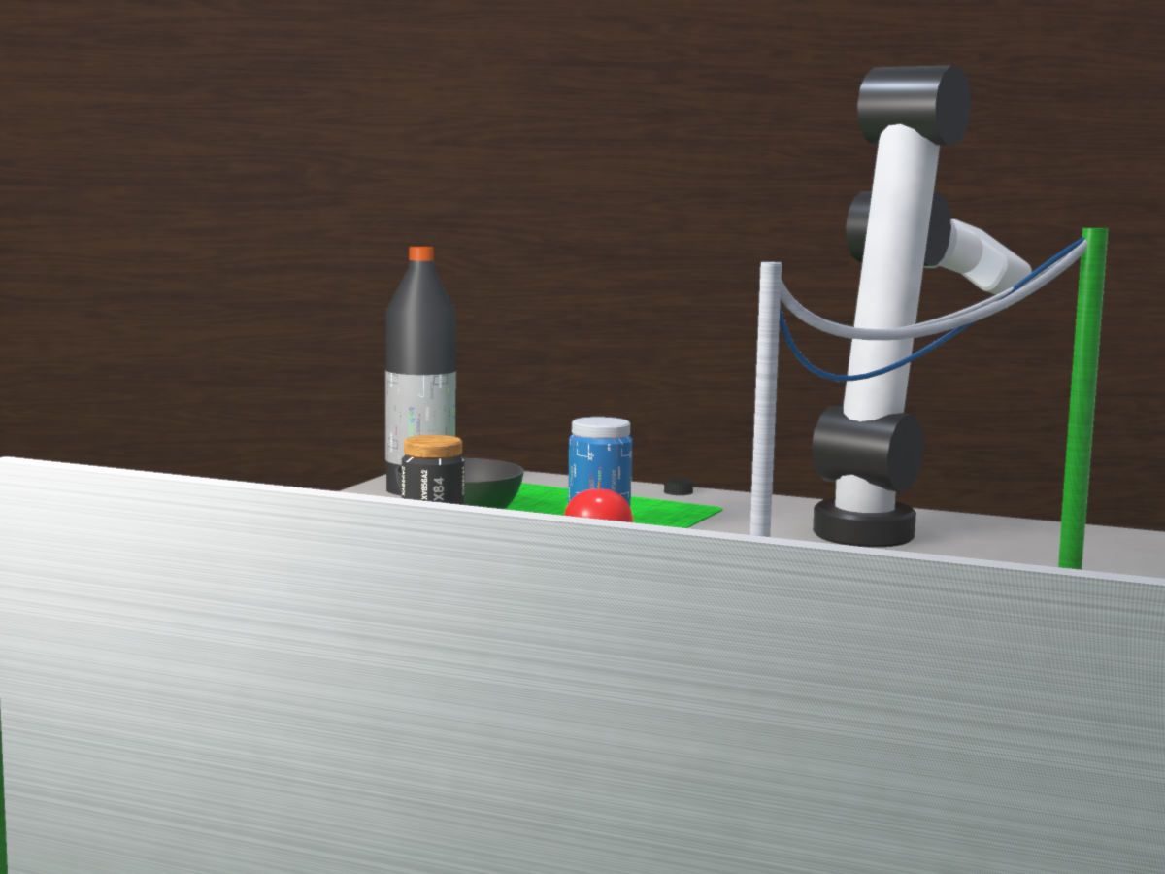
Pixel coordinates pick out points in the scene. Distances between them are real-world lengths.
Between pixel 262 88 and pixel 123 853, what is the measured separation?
10.009ft

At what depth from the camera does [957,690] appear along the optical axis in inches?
44.60

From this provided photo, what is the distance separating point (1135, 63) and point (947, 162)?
2.052 ft

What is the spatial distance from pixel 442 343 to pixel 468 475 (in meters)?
0.175

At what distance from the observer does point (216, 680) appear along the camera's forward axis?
4.487 feet

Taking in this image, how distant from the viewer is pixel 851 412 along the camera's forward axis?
1776 millimetres

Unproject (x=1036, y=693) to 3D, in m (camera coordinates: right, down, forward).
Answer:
(0.322, 0.182, 1.113)

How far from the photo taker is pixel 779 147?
4400 millimetres

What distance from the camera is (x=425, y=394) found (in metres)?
1.957

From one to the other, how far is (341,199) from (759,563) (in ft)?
10.662

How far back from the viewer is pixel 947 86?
1737mm

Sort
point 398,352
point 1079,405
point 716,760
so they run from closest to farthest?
point 716,760
point 1079,405
point 398,352

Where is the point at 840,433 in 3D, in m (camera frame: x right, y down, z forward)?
(0.292, -0.004, 1.773)

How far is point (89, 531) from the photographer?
139.3 centimetres

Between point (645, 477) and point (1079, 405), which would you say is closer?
point (1079, 405)

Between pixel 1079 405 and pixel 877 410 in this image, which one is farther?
pixel 877 410

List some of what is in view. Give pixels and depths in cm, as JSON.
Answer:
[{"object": "bottle", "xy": [418, 360], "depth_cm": 194.8}]

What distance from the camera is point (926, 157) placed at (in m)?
1.757
